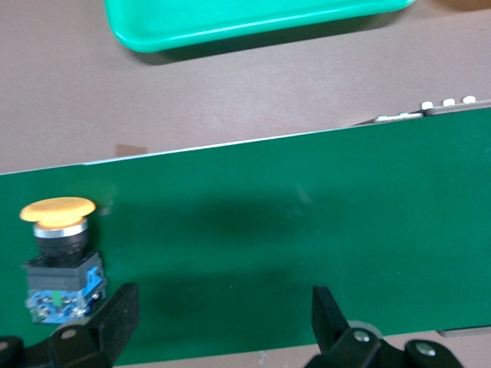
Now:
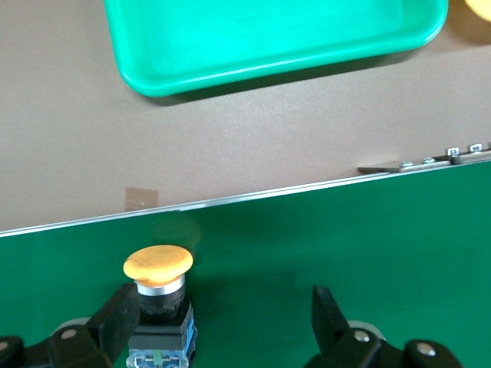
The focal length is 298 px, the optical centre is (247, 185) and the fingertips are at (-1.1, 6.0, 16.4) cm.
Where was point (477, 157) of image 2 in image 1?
[447, 109]
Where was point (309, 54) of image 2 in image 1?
[295, 14]
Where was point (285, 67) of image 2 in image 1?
[271, 25]
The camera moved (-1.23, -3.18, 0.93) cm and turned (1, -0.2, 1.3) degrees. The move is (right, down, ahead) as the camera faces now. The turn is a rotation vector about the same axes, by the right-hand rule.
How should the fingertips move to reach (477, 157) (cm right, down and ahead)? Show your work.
Match in image 1: (447, 109)
Lens distortion: small
Without the rotation = (447, 109) rotated by (-1, 0.2, -1.3) degrees = (446, 110)
Shift in y = 110 - 157 = -47 px
Pixels from centre = 110 - 185 = -75 px
Depth = (focal length · move down - pixels from centre · move ahead) / shift = (298 · (-3.18) - (-75) · 0.93) / (-47) = (-947.64 - (-69.75)) / (-47) = -877.89 / (-47) = 18.7 cm
Right of the camera ≈ 14.6 cm
Down from the camera ≈ -1.8 cm
From the fingertips = (right, down, depth) - fingertips = (14.6, -1.8, 18.7) - (-1.1, 6.0, 16.4) = (15.7, -7.8, 2.3) cm
If I closed now, would that point be between the fingertips? no
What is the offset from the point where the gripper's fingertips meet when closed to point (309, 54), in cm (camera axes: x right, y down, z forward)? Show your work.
Match in image 1: (295, 14)
Lens distortion: small
Without the rotation = (295, 14) rotated by (-1, 0.2, -1.3) degrees = (292, 20)
Shift in y = 20 - 54 = -34 px
Pixels from centre = 20 - 185 = -165 px
Depth = (focal length · move down - pixels from centre · move ahead) / shift = (298 · (-3.18) - (-165) · 0.93) / (-34) = (-947.64 - (-153.45)) / (-34) = -794.19 / (-34) = 23.4 cm
Right of the camera = (x - centre x) · depth / focal length = (309 - 247) · 23.4 / 298 = 4.9 cm
Down from the camera = (y - centre y) · depth / focal length = (54 - 185) · 23.4 / 298 = -10.3 cm
From the fingertips = (right, down, depth) - fingertips = (4.9, -10.3, 23.4) - (-1.1, 6.0, 16.4) = (6.0, -16.3, 7.0) cm
If I closed now, would that point be between the fingertips? no
